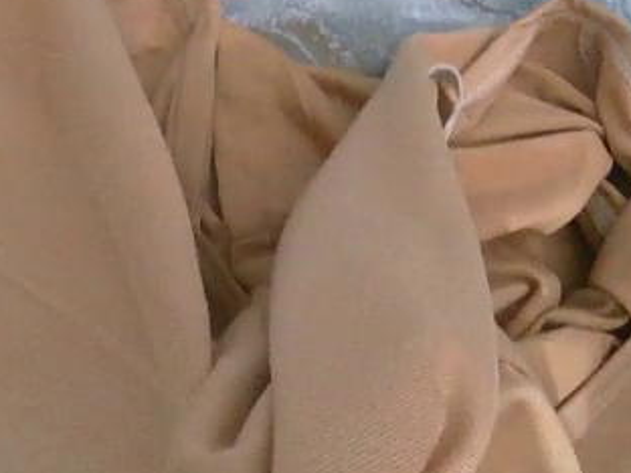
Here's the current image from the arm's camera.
farther target (point (211, 170), point (47, 229)) = point (211, 170)
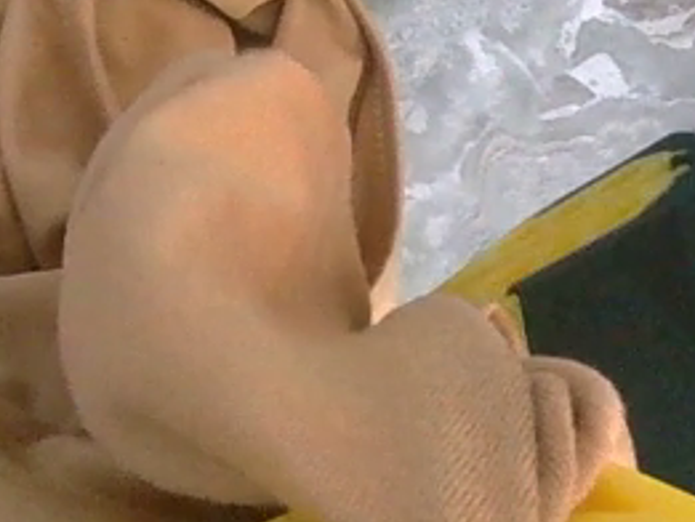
farther target (point (11, 139), point (105, 326)) = point (11, 139)
